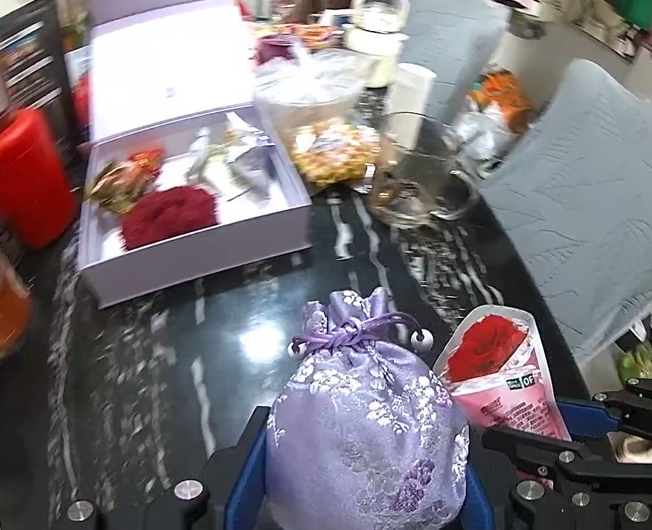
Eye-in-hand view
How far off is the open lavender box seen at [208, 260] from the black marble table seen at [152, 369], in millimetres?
114
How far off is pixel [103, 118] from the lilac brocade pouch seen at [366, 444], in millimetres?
513
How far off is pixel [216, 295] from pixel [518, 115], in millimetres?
2026
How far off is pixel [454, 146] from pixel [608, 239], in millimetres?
341
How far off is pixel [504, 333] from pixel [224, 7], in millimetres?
584
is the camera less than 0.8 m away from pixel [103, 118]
yes
